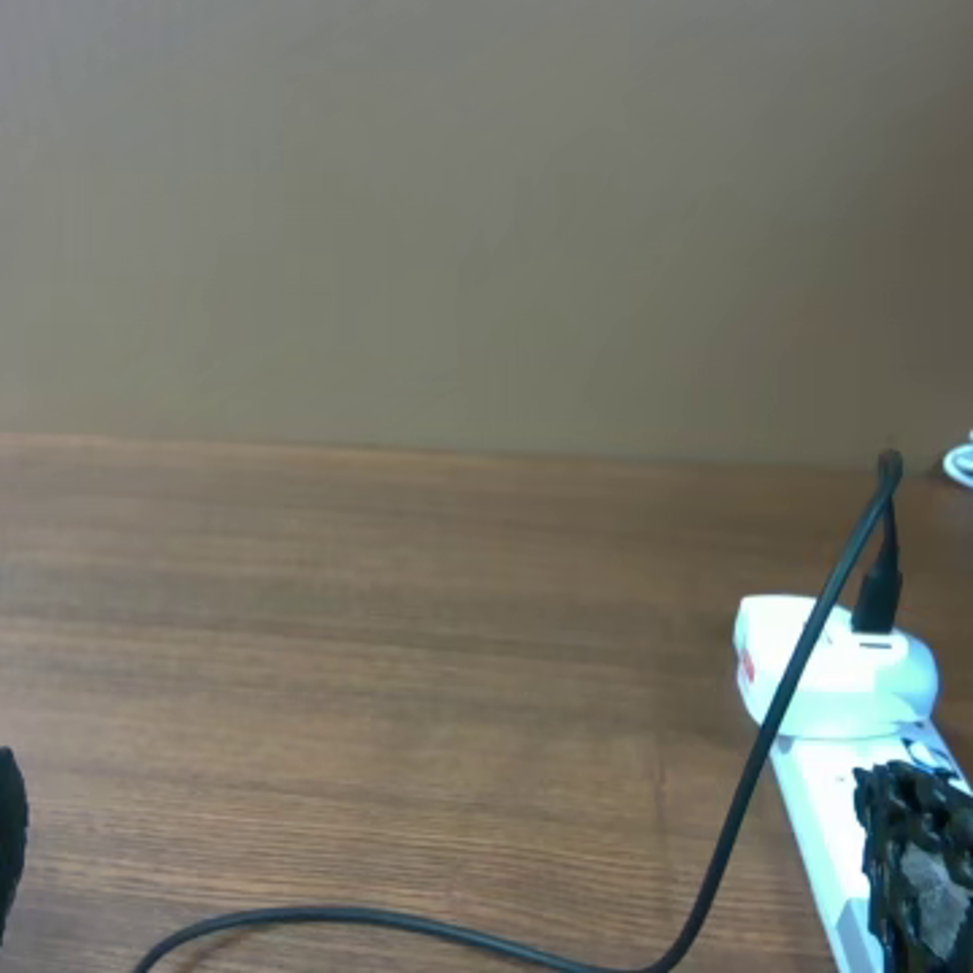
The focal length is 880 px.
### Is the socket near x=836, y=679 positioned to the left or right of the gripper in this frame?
right

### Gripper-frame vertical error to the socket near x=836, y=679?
down 5.3 in

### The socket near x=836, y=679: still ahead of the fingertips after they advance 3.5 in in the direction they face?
yes

